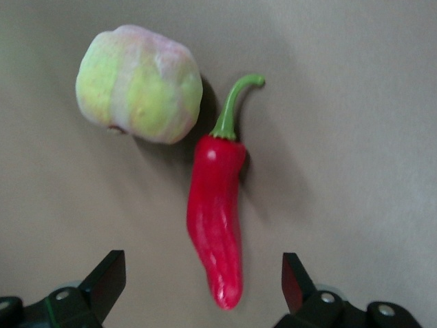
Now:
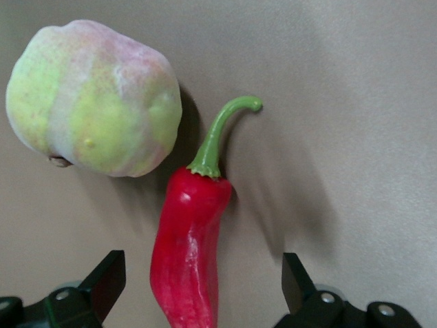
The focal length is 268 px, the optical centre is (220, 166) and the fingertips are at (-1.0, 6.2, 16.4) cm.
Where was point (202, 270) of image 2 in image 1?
[227, 215]
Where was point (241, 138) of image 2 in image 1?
[250, 109]
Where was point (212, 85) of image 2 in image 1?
[223, 69]
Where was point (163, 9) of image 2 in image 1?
[181, 14]
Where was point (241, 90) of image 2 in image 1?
[247, 70]
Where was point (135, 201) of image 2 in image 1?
[166, 172]
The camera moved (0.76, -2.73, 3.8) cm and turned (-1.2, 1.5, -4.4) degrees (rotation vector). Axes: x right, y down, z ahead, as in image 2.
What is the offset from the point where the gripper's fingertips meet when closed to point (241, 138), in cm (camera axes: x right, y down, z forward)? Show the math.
In image 1: (250, 109)
Lens distortion: small
Without the rotation = (250, 109) rotated by (1.2, -1.5, 4.4) degrees = (248, 105)
Disparity in y = 105 − 138 = -33 px
Pixels from centre = 105 − 166 = -61 px
Depth = (focal length × move down − pixels from centre × move ahead) ÷ disparity = (268 × (-2.73) − (-61) × 3.8) ÷ (-33) = (-731.64 − (-231.8)) ÷ (-33) = -499.84 ÷ (-33) = 15.1 cm
Right of the camera = (x − centre x) × depth ÷ focal length = (241 − 220) × 15.1 ÷ 268 = 1.2 cm
Down from the camera = (y − centre y) × depth ÷ focal length = (138 − 166) × 15.1 ÷ 268 = -1.6 cm
Offset = (right, down, depth) − fingertips = (1.2, -1.6, 15.1) − (-1.0, 6.2, 16.4) = (2.2, -7.8, -1.3) cm
Between the fingers? no
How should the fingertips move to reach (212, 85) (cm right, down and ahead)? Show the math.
In image 1: (223, 69)
Lens distortion: small
Without the rotation = (223, 69) rotated by (1.2, -1.5, 4.4) degrees = (224, 63)
Disparity in y = 63 − 85 = -22 px
Pixels from centre = 63 − 166 = -103 px
Depth = (focal length × move down − pixels from centre × move ahead) ÷ disparity = (268 × (-2.73) − (-103) × 3.8) ÷ (-22) = (-731.64 − (-391.4)) ÷ (-22) = -340.24 ÷ (-22) = 15.5 cm
Right of the camera = (x − centre x) × depth ÷ focal length = (212 − 220) × 15.5 ÷ 268 = -0.5 cm
Down from the camera = (y − centre y) × depth ÷ focal length = (85 − 166) × 15.5 ÷ 268 = -4.7 cm
Offset = (right, down, depth) − fingertips = (-0.5, -4.7, 15.5) − (-1.0, 6.2, 16.4) = (0.5, -10.9, -0.9) cm
Between the fingers? no
